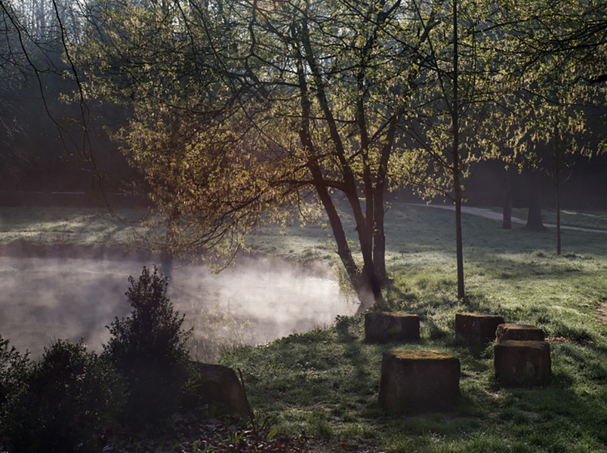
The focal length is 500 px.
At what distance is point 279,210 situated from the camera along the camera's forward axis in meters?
13.6

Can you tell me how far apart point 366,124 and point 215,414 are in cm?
946

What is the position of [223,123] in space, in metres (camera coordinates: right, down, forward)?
(-1.90, -2.45, 11.89)

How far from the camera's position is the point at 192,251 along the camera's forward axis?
42.2ft

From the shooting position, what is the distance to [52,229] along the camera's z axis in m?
27.3

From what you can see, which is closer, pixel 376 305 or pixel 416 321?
pixel 416 321

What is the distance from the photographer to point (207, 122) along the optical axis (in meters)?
11.1

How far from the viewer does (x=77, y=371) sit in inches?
182

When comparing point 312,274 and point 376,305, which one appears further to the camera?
point 312,274

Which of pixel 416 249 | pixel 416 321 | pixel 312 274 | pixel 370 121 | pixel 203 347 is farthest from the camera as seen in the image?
pixel 416 249

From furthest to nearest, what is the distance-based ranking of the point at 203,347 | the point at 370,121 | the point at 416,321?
the point at 370,121 > the point at 203,347 > the point at 416,321

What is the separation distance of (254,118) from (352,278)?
5348 millimetres

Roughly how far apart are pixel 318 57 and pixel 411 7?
2310 mm

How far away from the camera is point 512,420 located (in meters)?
5.30

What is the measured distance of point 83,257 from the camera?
77.3 ft

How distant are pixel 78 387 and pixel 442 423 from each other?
12.2 feet

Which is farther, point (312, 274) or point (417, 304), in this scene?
point (312, 274)

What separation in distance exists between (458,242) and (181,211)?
6.70 meters

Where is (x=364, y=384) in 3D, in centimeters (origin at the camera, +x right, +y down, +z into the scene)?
(85, 222, 700)

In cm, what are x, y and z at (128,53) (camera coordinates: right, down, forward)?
(-380, -377, 1086)

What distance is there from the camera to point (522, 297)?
441 inches

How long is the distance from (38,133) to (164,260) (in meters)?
16.2

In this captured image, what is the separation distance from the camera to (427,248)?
2422 cm
